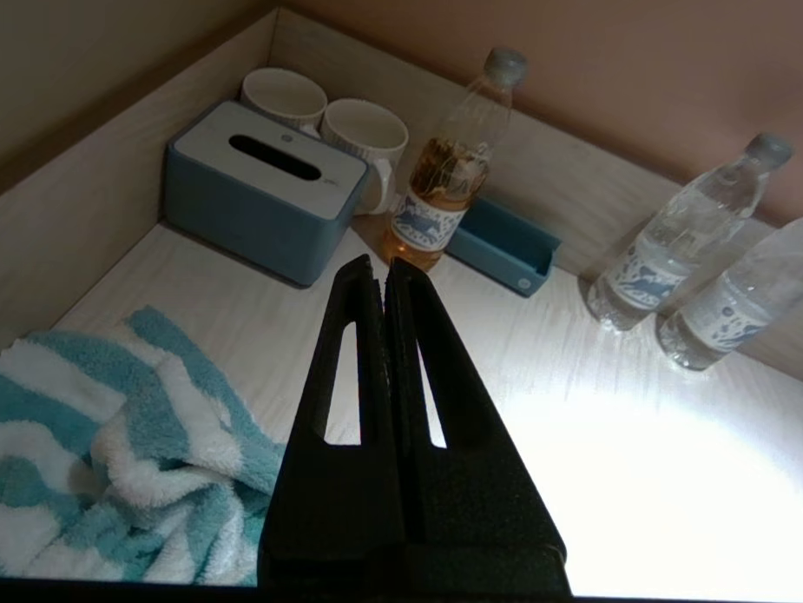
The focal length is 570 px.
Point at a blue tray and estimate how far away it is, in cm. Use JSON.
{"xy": [498, 243], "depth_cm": 63.5}
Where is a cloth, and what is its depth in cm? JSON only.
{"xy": [102, 473], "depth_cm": 32.5}
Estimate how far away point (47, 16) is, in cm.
31.6
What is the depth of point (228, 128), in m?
0.522
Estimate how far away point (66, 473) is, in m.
0.364
